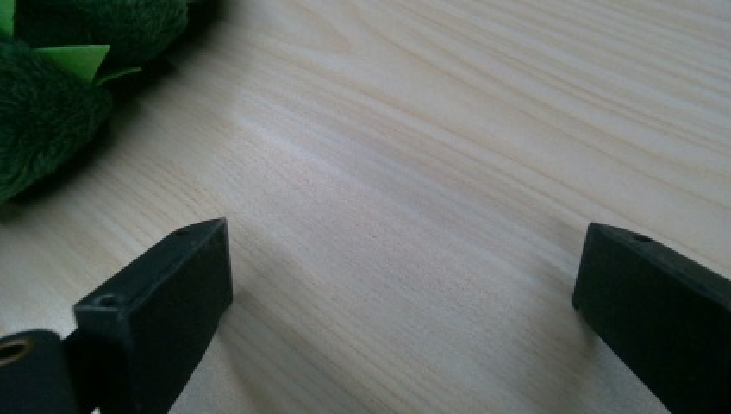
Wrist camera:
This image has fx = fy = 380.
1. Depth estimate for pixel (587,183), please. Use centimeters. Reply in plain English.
Pixel (587,183) has a depth from the camera of 11.6cm.
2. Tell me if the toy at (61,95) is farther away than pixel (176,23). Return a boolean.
False
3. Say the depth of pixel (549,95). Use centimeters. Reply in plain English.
Pixel (549,95) sits 13.3cm from the camera.
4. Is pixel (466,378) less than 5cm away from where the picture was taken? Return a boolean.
False
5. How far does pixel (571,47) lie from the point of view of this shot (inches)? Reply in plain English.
Seen from the camera, pixel (571,47) lies at a depth of 5.7in.
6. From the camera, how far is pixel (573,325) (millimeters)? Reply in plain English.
Pixel (573,325) has a depth from the camera of 96mm.
